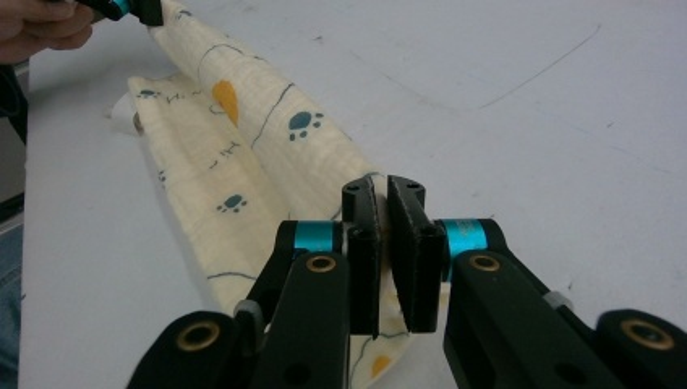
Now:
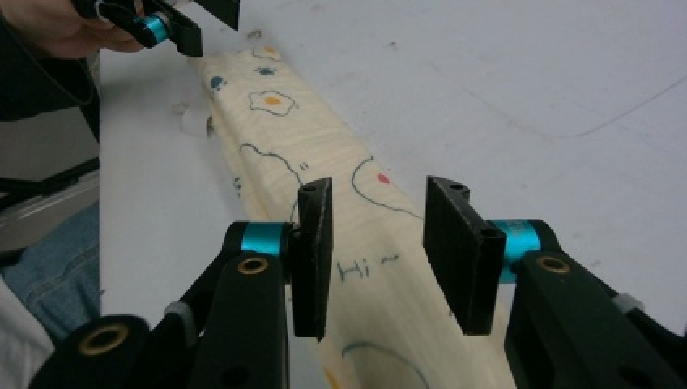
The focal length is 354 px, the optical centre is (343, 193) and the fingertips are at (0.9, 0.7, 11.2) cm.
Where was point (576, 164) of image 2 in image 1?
[478, 134]
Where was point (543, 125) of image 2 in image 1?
[451, 101]
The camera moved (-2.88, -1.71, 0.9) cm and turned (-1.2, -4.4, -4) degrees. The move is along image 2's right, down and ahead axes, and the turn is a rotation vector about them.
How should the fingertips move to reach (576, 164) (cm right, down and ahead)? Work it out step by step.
In image 1: (478, 134)
Lens distortion: small
With the camera's turn undone = (478, 134) rotated by (1.2, 4.4, 4) degrees = (515, 135)
Disparity in x = 515 - 576 = -61 px
Pixels from centre = 515 - 343 = 172 px
Depth = (focal length * move right - pixels from centre * move ahead) / disparity = (354 * (-2.88) - 172 * 0.9) / (-61) = (-1019.52 - 154.8) / (-61) = -1174.32 / (-61) = 19.3 cm
Right of the camera ~ 12.9 cm
Down from the camera ~ -1.6 cm
Offset = (right, down, depth) - fingertips = (12.9, -1.6, 19.3) - (0.9, 0.7, 11.2) = (12.0, -2.3, 8.1) cm
Would closing now pinch that exact spot? no
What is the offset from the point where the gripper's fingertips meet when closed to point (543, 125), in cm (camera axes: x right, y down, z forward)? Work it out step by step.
In image 1: (451, 101)
Lens distortion: small
With the camera's turn undone = (451, 101) rotated by (1.2, 4.4, 4) degrees = (489, 99)
Disparity in x = 489 - 543 = -54 px
Pixels from centre = 489 - 343 = 146 px
Depth = (focal length * move right - pixels from centre * move ahead) / disparity = (354 * (-2.88) - 146 * 0.9) / (-54) = (-1019.52 - 131.4) / (-54) = -1150.92 / (-54) = 21.3 cm
Right of the camera ~ 12.2 cm
Down from the camera ~ -4.2 cm
Offset = (right, down, depth) - fingertips = (12.2, -4.2, 21.3) - (0.9, 0.7, 11.2) = (11.3, -4.9, 10.1) cm
Would closing now pinch that exact spot? no
